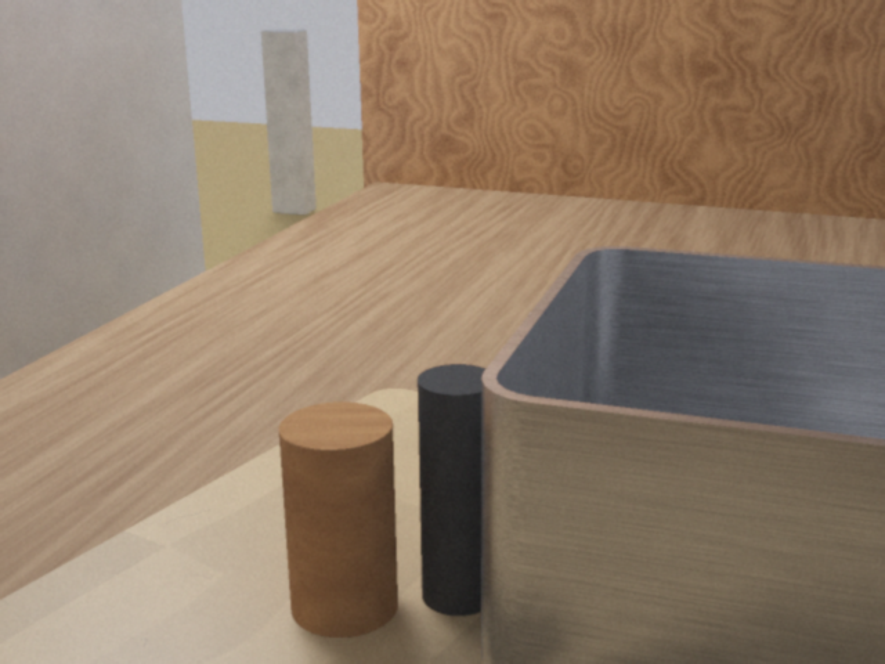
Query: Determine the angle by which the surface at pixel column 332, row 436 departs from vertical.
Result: 90°.
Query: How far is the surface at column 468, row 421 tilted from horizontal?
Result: 90°.
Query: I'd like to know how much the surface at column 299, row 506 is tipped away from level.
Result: 90°.
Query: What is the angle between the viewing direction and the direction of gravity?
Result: 70°.
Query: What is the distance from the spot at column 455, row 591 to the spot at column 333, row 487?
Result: 63 millimetres.
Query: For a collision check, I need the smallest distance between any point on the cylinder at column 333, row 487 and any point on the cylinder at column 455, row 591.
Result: 9 millimetres.
